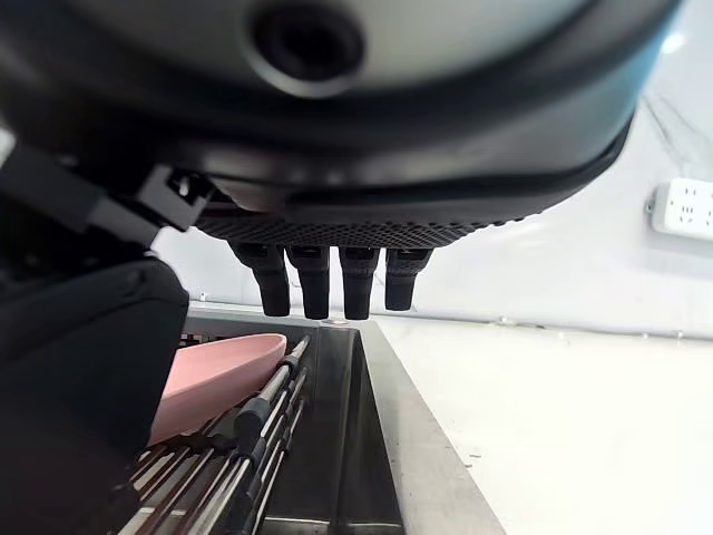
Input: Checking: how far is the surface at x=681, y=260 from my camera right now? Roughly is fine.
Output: 52 centimeters
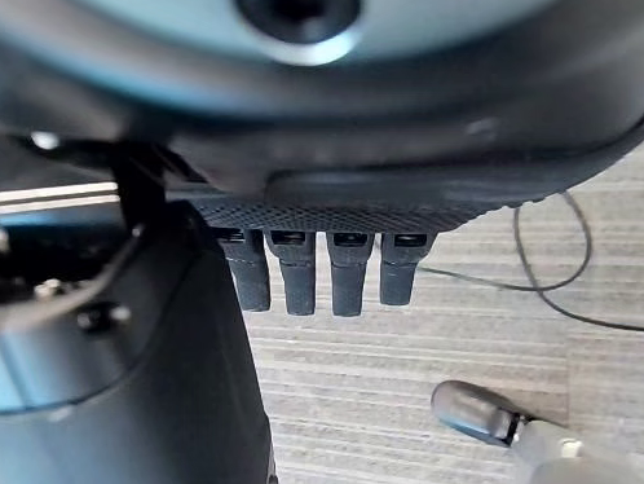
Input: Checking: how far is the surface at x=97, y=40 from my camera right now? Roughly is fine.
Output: 4 centimeters
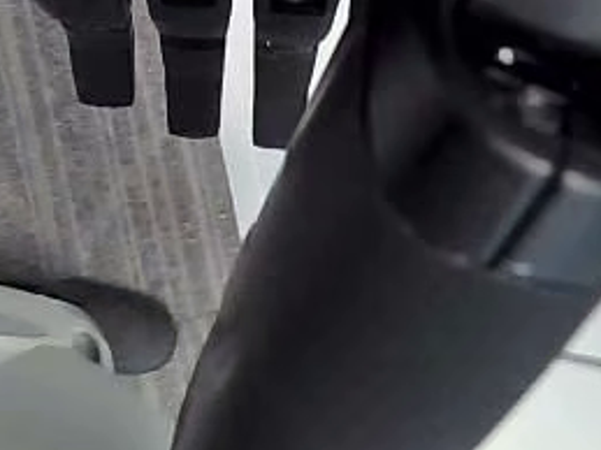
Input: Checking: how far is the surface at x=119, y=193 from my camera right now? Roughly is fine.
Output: 61 centimeters
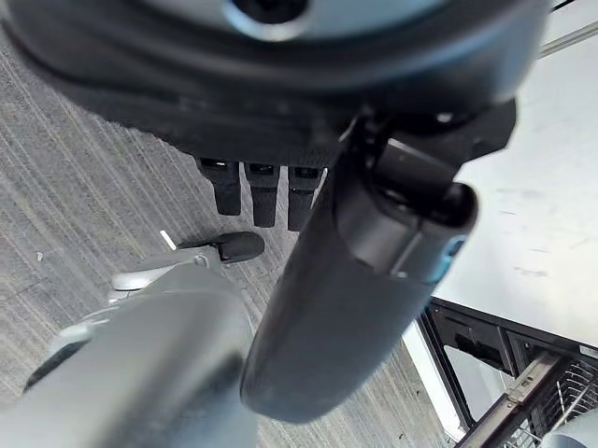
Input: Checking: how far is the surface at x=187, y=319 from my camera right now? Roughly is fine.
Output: 12 centimeters
